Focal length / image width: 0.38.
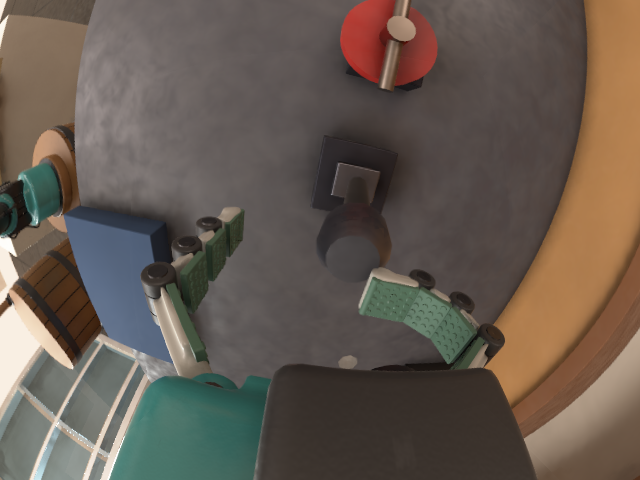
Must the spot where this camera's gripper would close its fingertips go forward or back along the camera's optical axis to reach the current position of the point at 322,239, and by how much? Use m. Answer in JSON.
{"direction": "back", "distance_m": 0.030}

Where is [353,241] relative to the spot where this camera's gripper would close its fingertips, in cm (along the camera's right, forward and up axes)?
(1.2, -4.0, 0.2)

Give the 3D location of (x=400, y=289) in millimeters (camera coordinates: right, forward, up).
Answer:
(37, 106, -23)

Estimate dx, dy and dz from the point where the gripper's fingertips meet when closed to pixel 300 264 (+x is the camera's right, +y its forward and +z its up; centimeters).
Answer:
(-3.4, 23.0, -3.6)

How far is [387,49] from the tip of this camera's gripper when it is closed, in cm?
19.0

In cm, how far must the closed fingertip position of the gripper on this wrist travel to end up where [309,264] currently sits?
23.3

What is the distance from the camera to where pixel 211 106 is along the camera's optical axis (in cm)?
26.7

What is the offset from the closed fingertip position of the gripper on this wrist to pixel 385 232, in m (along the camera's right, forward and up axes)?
(0.029, -0.034, 0.006)

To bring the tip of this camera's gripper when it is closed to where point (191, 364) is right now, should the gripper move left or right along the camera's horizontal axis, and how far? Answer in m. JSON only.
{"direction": "left", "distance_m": 0.040}

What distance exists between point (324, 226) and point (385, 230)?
0.100ft

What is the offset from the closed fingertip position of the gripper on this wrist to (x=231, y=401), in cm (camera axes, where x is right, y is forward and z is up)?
(-1.9, -11.5, -2.6)

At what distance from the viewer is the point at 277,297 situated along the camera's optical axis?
0.41 meters

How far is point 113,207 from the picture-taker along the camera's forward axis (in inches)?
12.87

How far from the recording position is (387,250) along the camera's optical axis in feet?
0.38

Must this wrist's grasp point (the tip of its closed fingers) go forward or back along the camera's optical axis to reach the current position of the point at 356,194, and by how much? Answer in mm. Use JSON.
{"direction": "forward", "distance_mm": 34}

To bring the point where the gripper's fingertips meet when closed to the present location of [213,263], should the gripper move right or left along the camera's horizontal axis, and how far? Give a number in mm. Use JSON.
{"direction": "left", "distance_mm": 55}

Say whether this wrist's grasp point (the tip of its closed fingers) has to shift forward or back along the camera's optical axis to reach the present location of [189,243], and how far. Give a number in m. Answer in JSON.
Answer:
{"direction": "back", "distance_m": 0.053}

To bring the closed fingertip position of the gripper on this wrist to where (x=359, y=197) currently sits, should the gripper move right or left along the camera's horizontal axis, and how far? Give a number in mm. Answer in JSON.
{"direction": "right", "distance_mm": 26}

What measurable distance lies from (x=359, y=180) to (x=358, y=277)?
141 millimetres

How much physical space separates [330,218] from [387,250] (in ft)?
0.11
